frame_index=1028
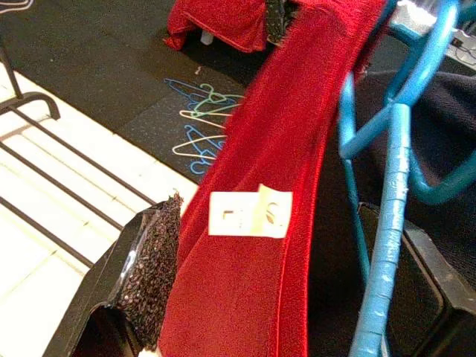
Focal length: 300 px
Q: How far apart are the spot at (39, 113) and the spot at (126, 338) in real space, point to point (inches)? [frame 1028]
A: roughly 45.8 inches
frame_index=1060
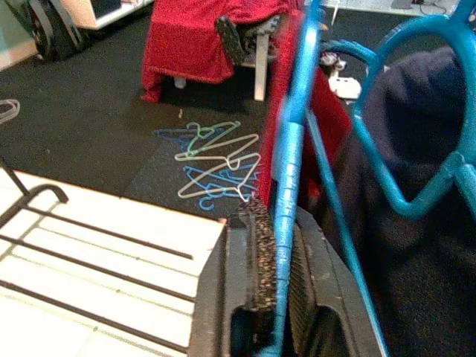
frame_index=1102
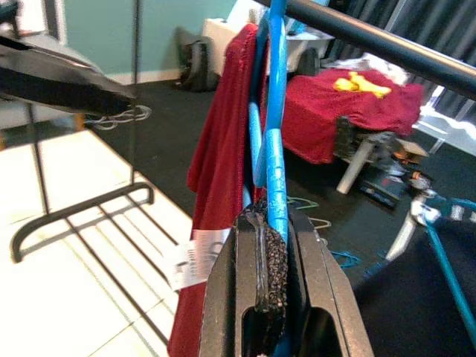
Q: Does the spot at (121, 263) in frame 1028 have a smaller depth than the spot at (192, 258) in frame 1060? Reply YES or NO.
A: YES
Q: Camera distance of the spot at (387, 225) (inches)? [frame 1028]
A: roughly 3.1 inches
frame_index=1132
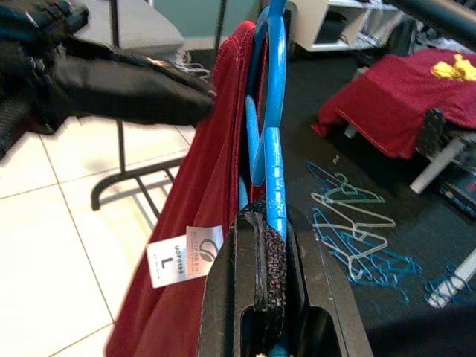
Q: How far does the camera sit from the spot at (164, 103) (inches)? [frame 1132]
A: roughly 6.0 inches
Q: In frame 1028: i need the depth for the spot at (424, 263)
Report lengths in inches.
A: roughly 2.9 inches
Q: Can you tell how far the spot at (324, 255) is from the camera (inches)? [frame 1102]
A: roughly 3.0 inches
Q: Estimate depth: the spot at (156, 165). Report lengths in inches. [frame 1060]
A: roughly 46.6 inches
